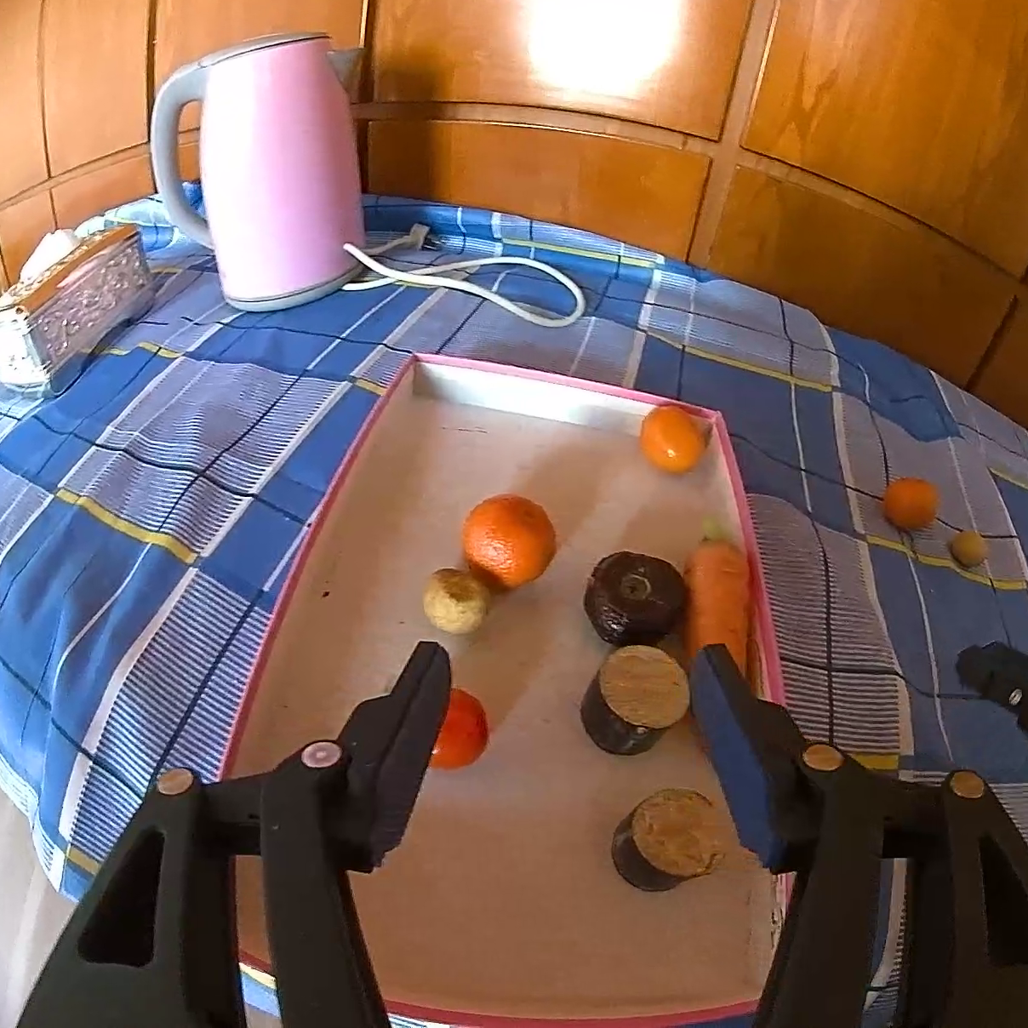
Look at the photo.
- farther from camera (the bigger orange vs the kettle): kettle
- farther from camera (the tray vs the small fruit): small fruit
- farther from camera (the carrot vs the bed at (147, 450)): bed
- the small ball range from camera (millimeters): 192
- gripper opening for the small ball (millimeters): 26
